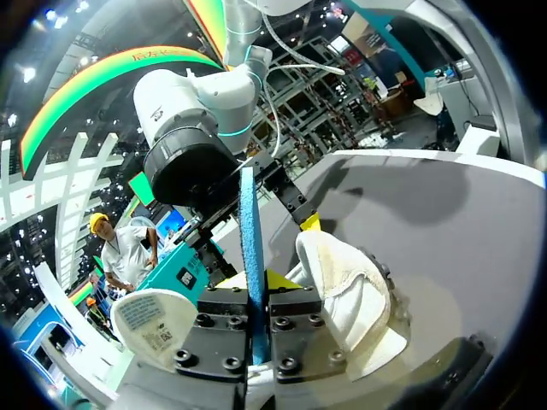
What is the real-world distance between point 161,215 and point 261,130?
5.78m

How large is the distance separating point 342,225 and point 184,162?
10.53 inches

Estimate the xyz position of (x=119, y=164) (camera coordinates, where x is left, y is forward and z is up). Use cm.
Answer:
(519.3, 465.8, 140.6)

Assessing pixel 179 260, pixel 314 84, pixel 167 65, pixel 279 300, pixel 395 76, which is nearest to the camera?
pixel 279 300

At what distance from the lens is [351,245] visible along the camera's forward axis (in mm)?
237

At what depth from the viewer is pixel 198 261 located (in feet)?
1.71

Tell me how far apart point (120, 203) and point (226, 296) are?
8.23m

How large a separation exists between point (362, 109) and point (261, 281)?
3.02 m

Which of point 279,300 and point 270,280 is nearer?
point 279,300

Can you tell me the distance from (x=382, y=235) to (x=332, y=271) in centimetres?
16.7

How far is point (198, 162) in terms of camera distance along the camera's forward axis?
0.13 m

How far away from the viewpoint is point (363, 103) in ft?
6.73

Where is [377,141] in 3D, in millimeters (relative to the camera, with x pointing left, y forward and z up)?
(-1831, 2480, 1051)

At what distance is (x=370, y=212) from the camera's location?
0.26 metres

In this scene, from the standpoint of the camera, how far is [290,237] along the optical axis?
1.310 feet

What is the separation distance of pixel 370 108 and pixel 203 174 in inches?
109.70

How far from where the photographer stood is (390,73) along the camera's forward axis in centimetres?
271.1

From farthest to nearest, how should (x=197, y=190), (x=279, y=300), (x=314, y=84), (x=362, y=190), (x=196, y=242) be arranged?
(x=314, y=84) > (x=362, y=190) > (x=196, y=242) > (x=197, y=190) > (x=279, y=300)

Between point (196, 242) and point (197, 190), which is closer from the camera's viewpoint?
point (197, 190)

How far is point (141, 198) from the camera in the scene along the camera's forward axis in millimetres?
5814

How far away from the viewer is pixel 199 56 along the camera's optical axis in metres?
3.41

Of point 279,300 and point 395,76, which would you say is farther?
point 395,76

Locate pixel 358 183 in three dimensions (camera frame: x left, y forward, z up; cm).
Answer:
(-20.8, 37.4, 4.8)
